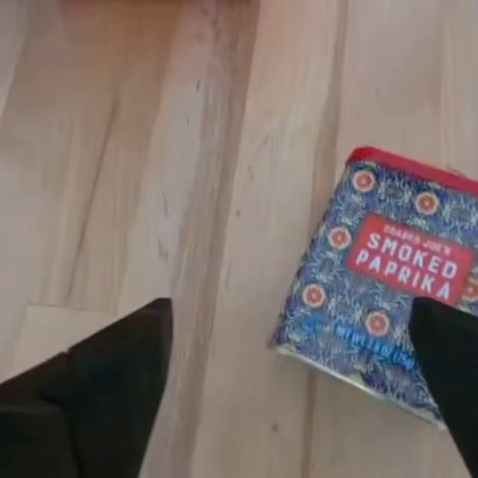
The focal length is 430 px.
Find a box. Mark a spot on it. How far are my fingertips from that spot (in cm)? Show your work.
Where the fingertips would meet: pixel (290, 314), depth ≈ 10.9 cm
Box: pixel (428, 214), depth ≈ 14.4 cm
Forward = object depth − fingertip depth = 14.4 − 10.9 = 3.5 cm
Right of the fingertips ≈ 5.0 cm
Down from the fingertips ≈ -2.7 cm
Straight-line distance = √(forward² + right² + down²) = √(3.5² + 5.0² + (-2.7)²) = 6.7 cm
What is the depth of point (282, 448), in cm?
17.3
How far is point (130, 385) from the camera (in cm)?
7.8
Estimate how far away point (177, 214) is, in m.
0.207
